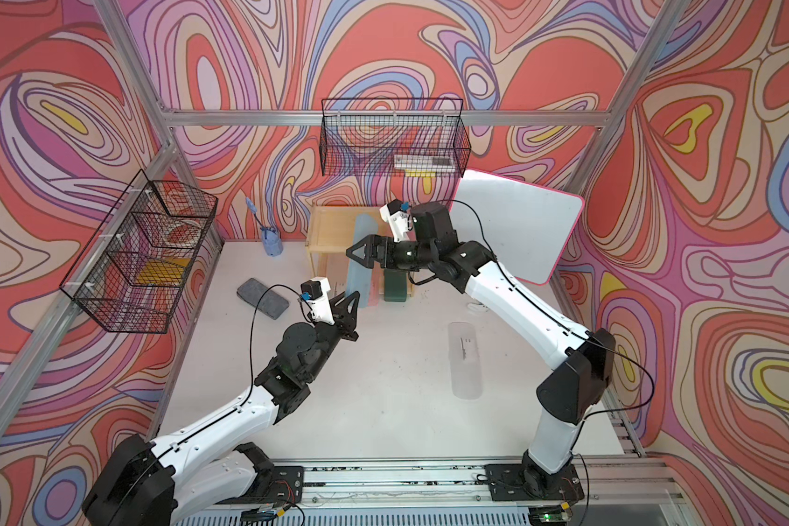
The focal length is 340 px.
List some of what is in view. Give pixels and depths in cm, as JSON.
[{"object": "blue giraffe pen holder", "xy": [273, 244], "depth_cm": 114.7}]
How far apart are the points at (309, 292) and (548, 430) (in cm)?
47.5
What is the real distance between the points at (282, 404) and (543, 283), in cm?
84.3
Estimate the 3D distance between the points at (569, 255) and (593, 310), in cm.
20.3
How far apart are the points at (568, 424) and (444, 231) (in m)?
0.351
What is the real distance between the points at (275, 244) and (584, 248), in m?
0.981
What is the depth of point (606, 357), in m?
0.472
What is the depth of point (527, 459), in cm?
66.5
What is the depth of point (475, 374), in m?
0.917
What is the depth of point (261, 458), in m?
0.671
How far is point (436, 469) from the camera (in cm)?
78.2
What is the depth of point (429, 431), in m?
0.826
